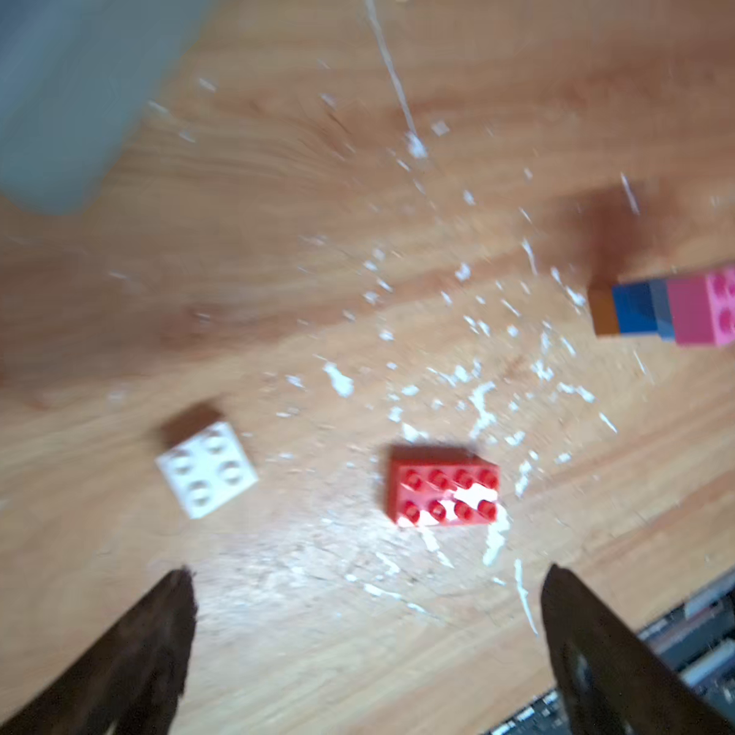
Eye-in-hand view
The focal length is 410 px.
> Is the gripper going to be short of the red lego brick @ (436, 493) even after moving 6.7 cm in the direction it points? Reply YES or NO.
YES
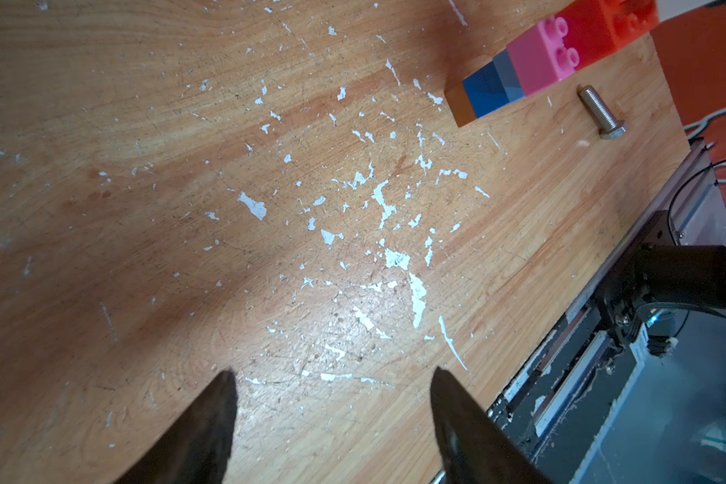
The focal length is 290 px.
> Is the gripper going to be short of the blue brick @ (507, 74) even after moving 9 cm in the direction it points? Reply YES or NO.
YES
